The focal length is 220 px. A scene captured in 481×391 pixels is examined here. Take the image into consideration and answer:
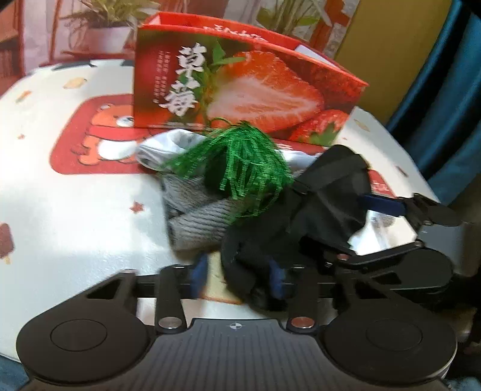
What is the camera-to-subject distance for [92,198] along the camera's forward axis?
0.174 metres

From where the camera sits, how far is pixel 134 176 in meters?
0.203

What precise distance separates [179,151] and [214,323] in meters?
0.153

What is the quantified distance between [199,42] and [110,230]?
7.71 inches

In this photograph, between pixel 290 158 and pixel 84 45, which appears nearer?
pixel 290 158

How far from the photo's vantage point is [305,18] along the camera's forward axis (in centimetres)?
49.2

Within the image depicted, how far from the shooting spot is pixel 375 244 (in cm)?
23.1

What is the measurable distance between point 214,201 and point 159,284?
0.338 ft

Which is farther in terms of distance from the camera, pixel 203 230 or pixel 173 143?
pixel 173 143

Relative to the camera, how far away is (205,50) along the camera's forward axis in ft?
0.625

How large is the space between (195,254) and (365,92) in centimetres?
80.3

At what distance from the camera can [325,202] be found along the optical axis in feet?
0.633

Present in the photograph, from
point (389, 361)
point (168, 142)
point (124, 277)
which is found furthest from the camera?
point (168, 142)

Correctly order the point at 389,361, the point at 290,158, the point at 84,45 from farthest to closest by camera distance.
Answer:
the point at 84,45 → the point at 290,158 → the point at 389,361

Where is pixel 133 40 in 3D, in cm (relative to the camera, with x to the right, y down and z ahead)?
(-29.5, -46.7, 47.3)

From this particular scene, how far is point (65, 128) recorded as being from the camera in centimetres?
21.7

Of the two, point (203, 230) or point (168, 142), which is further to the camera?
point (168, 142)

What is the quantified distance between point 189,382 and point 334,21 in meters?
0.836

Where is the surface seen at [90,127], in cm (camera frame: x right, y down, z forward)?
(-18.5, -9.5, 23.0)

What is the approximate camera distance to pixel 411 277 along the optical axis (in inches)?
3.96

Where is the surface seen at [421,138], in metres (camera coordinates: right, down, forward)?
(0.528, -0.183, 0.461)

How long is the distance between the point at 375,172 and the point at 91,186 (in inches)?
16.70

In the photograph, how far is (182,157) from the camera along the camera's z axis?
0.583 feet
